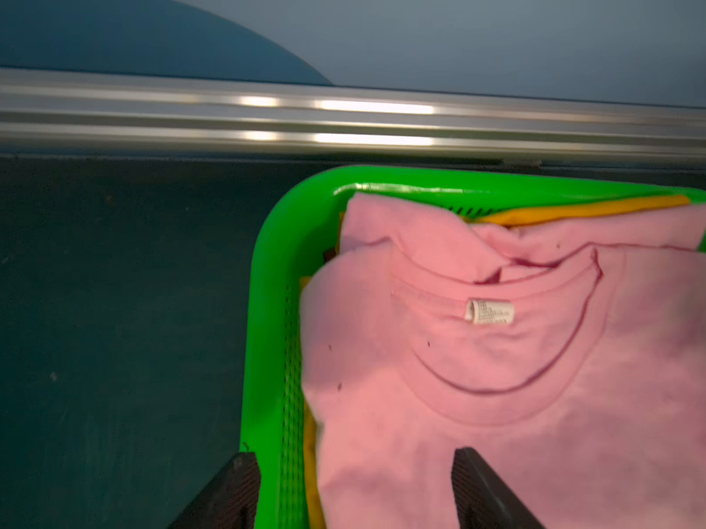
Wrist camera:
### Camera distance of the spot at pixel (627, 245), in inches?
That's 8.3 in.

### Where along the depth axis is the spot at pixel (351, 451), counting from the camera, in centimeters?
It's 16.1 cm away.

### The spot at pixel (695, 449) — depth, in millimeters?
Around 188 mm.

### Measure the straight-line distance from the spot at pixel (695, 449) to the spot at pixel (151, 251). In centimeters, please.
Straight line: 42.3 cm.

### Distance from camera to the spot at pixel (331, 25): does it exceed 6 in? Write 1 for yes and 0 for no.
1

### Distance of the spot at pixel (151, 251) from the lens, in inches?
Approximately 10.0 in.

